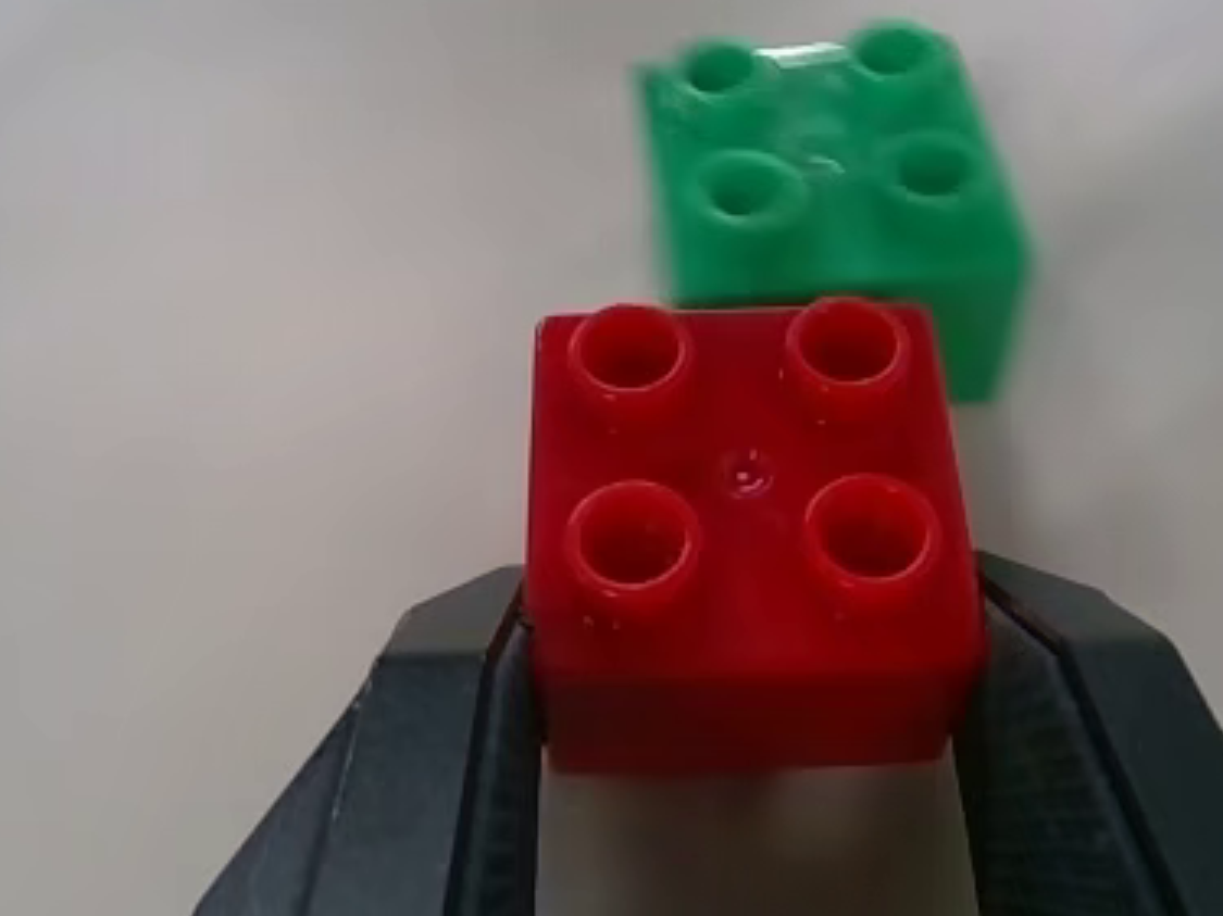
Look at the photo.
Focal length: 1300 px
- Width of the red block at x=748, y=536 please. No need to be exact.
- 3 cm
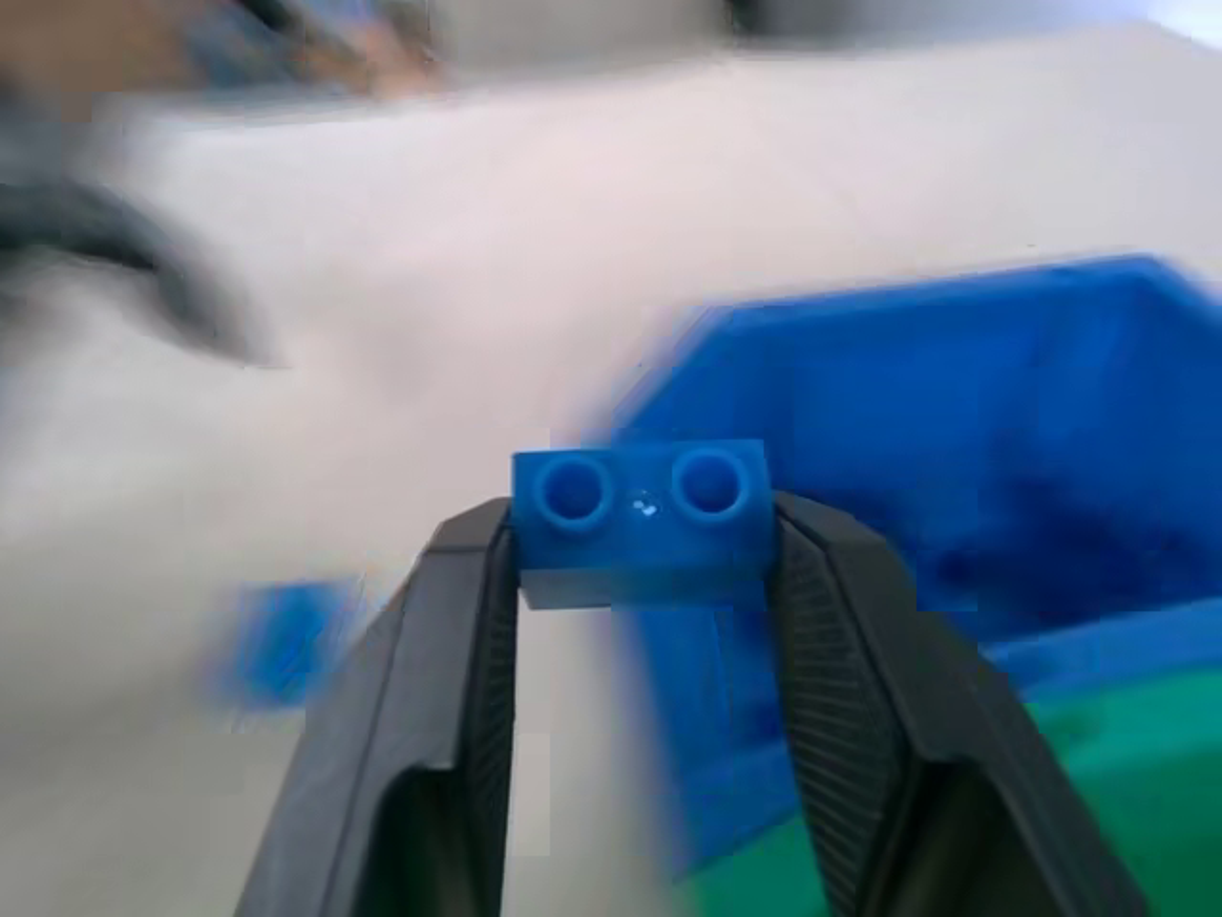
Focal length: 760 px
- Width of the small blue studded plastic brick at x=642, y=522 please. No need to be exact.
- 3 cm
